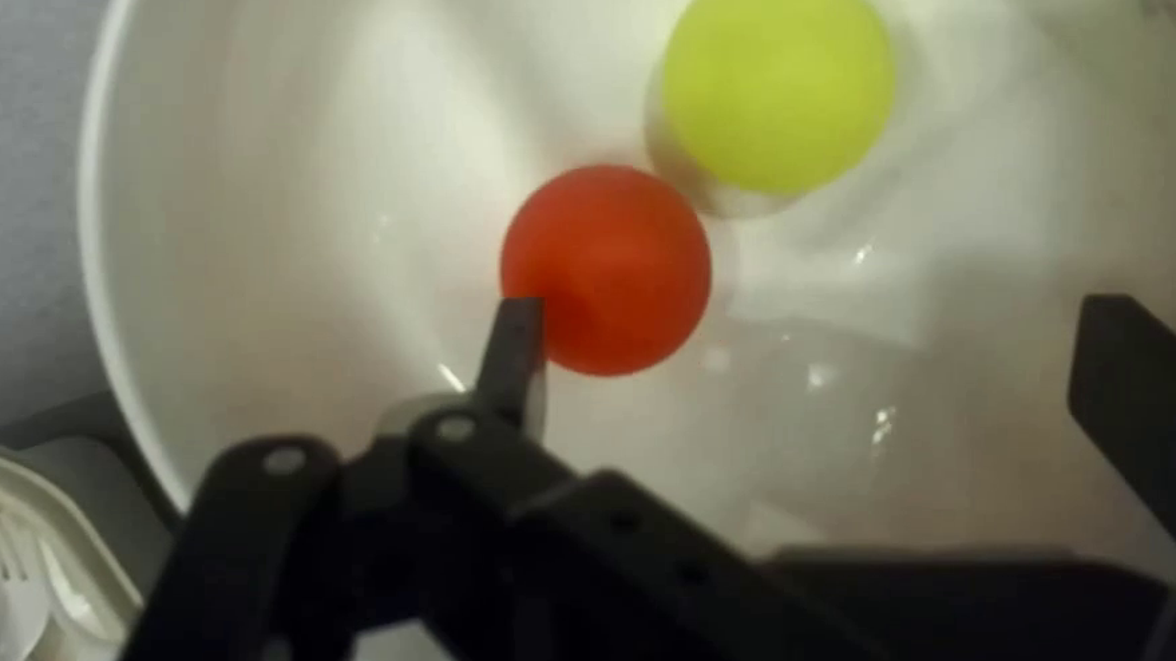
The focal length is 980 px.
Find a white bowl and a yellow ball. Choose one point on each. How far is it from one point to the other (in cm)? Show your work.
White bowl: pixel (105, 162), depth ≈ 14.7 cm
Yellow ball: pixel (777, 78), depth ≈ 16.8 cm
Difference in the image plane ≈ 10.5 cm
Depth difference = 16.8 - 14.7 = 2.1 cm
Total distance = sqrt(difference in the image plane^2 + depth difference^2) = sqrt(10.5^2 + 2.1^2) = 10.7 cm
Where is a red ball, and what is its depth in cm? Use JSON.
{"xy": [612, 261], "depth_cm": 16.2}
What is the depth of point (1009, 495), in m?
0.18
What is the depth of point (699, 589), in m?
0.08
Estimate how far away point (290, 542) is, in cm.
9.6
